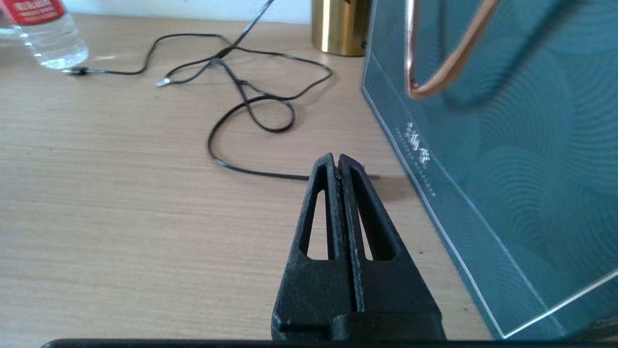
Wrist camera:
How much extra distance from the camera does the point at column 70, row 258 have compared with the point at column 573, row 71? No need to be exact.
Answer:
~11 centimetres.
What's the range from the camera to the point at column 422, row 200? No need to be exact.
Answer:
~28 centimetres.
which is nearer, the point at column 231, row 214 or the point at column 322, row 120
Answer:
The point at column 231, row 214.
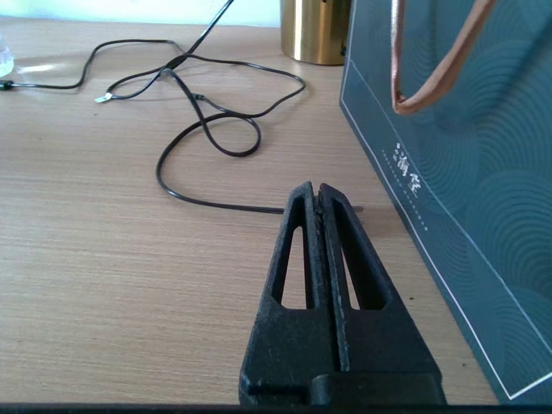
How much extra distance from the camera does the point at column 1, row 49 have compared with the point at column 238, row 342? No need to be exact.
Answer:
~22 centimetres.
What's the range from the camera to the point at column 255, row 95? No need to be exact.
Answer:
~42 centimetres.
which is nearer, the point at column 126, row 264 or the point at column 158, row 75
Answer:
The point at column 126, row 264.
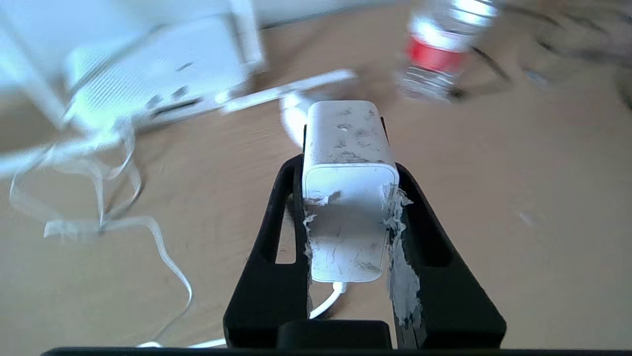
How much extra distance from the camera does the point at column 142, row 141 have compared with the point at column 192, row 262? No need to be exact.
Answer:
~6 centimetres.
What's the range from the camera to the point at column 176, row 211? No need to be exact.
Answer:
~37 centimetres.
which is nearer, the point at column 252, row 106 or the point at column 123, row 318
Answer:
The point at column 123, row 318.
